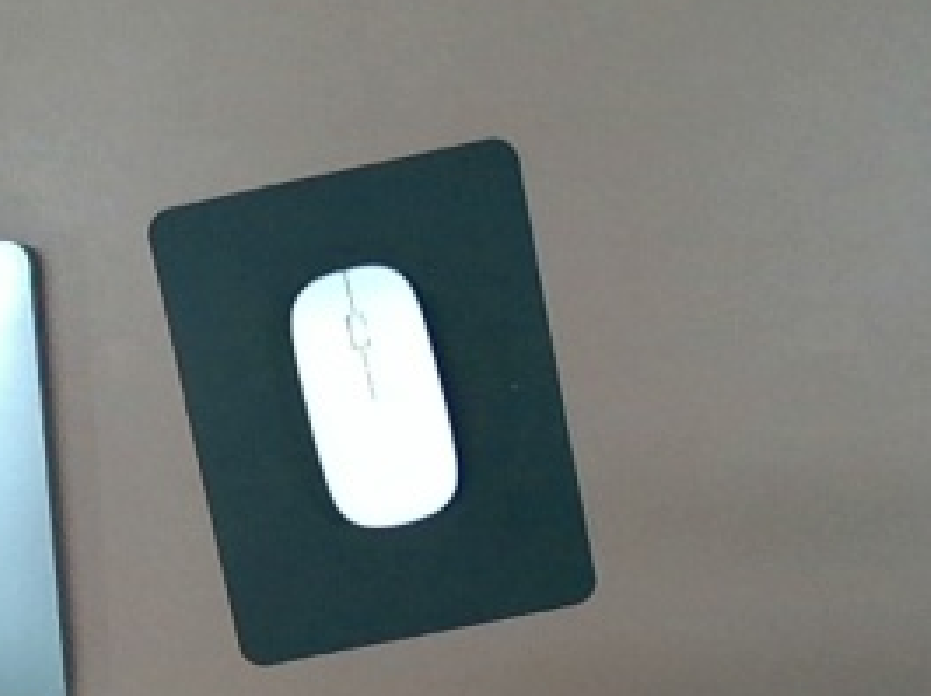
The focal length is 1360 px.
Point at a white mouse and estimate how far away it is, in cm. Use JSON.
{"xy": [369, 372], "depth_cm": 58.4}
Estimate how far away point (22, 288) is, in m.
0.590
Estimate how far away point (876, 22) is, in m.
0.576
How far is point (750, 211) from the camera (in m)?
0.589
